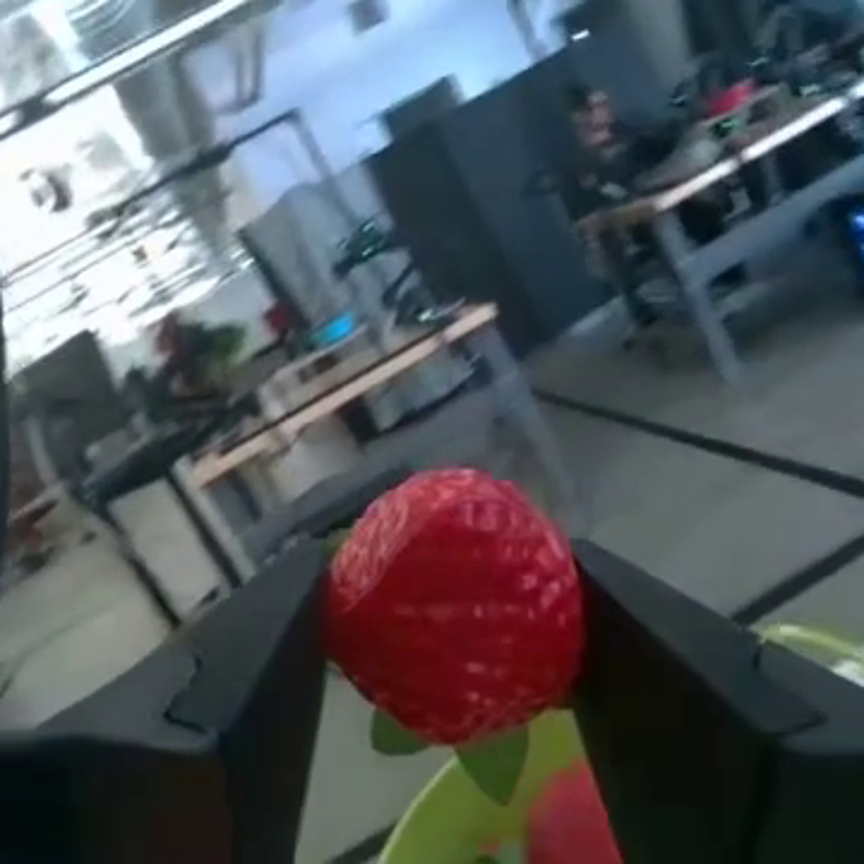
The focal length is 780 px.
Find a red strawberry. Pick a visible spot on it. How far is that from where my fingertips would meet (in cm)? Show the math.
Where the fingertips would meet: pixel (454, 575), depth: about 11.0 cm
Red strawberry: pixel (454, 622), depth: about 8.7 cm
Forward = object depth - fingertip depth = 8.7 - 11.0 = -2.3 cm
Right of the fingertips: about -0.2 cm
Down from the fingertips: about 0.1 cm
Straight-line distance = sqrt(forward^2 + right^2 + down^2) = sqrt((-2.3)^2 + (-0.2)^2 + 0.1^2) = 2.3 cm
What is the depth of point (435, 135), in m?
3.982
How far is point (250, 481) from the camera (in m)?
3.021
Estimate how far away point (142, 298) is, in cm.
423.9
